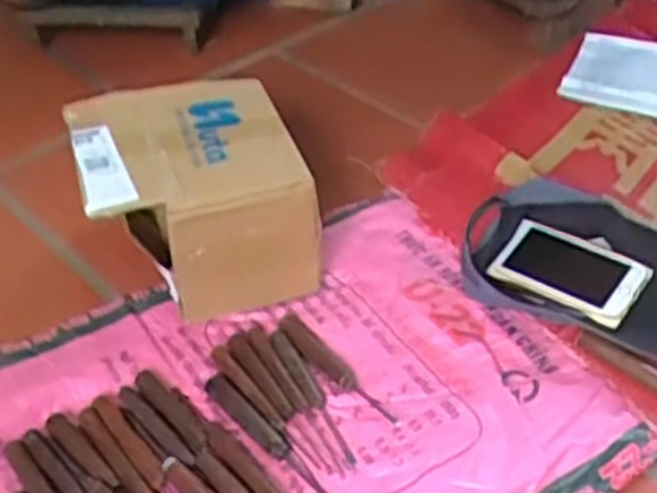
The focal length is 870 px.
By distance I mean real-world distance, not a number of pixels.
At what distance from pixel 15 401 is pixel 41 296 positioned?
0.496 feet

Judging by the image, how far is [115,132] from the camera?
0.872m

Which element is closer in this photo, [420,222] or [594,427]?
[594,427]

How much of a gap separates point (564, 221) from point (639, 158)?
0.244 metres

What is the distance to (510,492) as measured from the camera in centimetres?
74.7

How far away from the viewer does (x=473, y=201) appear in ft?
3.391

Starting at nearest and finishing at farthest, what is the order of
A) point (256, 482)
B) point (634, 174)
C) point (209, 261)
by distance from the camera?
1. point (256, 482)
2. point (209, 261)
3. point (634, 174)

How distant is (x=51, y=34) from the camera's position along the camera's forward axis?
4.327 feet

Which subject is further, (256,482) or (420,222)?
(420,222)

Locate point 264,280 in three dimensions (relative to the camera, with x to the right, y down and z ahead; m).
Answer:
(-0.066, 0.035, 0.888)

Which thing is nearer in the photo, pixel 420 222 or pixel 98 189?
pixel 98 189

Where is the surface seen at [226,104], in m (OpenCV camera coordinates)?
(-0.106, -0.148, 0.912)

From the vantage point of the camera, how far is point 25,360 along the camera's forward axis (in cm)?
85.5

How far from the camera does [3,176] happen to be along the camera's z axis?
1039 mm

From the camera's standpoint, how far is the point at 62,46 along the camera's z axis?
4.339 ft

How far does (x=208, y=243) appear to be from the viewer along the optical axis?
0.839 metres

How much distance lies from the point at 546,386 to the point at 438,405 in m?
0.111

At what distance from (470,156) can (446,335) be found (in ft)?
0.810

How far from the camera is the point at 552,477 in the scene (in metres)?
0.753

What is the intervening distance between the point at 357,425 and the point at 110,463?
22.5 cm

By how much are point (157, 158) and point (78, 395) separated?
0.787 ft

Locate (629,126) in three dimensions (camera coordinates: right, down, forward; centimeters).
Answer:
(38.6, -15.5, 111.6)

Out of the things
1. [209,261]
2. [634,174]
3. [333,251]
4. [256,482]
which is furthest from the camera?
[634,174]
